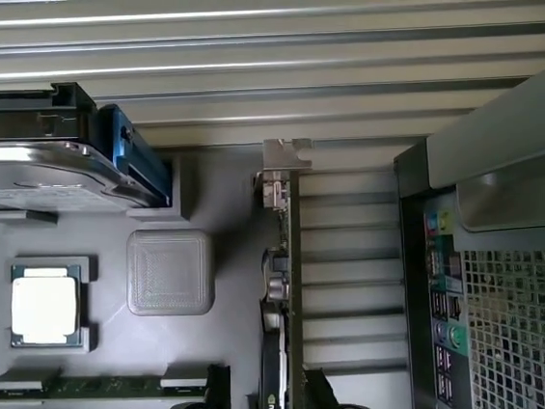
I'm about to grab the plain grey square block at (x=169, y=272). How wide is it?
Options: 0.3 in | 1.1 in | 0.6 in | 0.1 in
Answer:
1.1 in
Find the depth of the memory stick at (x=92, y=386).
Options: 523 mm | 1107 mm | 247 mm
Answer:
247 mm
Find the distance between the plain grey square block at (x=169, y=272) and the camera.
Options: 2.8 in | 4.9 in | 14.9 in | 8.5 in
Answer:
4.9 in
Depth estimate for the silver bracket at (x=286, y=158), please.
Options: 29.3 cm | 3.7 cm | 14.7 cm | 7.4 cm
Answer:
14.7 cm
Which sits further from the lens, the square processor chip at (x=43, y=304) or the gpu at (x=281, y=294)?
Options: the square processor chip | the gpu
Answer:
the square processor chip
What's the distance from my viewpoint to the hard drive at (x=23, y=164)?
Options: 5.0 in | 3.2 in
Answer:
5.0 in
